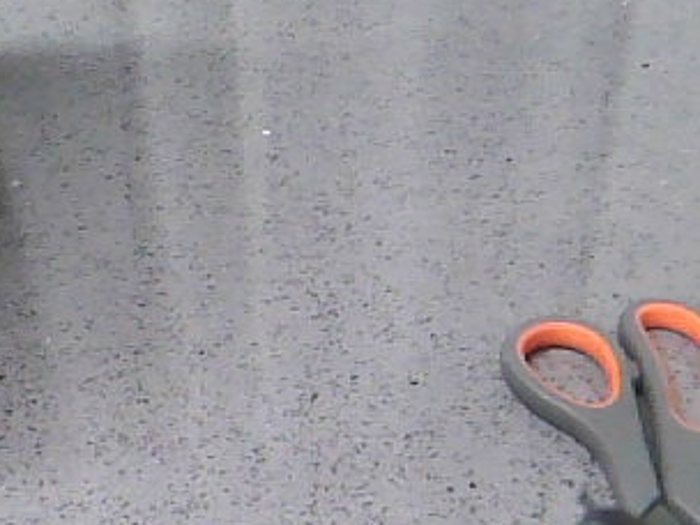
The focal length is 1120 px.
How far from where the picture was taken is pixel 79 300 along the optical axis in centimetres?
42.6

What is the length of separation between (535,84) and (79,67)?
23.0 centimetres

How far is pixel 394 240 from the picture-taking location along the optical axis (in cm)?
45.9

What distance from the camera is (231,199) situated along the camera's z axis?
1.586 feet

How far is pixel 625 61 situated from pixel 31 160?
0.961 feet

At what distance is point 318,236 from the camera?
0.46 m

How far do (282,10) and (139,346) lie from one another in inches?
11.24

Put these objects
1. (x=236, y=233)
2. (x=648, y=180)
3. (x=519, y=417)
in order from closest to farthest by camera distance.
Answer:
1. (x=519, y=417)
2. (x=236, y=233)
3. (x=648, y=180)

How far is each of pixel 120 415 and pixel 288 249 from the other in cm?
11.0

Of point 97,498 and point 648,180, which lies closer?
point 97,498

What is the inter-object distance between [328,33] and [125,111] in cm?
12.6

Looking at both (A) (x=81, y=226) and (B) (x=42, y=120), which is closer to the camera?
(A) (x=81, y=226)

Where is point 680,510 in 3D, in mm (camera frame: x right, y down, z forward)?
(95, 72, 340)

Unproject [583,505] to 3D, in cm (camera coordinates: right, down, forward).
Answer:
(7.0, 7.4, 35.1)

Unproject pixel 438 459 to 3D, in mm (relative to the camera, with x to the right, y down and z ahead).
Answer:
(28, 63, 364)

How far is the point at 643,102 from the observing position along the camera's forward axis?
0.55 metres

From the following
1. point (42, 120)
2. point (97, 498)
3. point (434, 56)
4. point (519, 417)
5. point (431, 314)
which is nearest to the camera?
point (97, 498)

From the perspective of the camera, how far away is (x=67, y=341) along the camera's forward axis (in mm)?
406

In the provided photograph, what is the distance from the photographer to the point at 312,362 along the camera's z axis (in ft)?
1.31

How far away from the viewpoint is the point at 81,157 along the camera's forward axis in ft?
1.67

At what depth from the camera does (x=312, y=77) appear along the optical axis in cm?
57.1

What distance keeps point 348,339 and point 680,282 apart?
0.13 metres

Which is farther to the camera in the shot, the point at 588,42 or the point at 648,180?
the point at 588,42
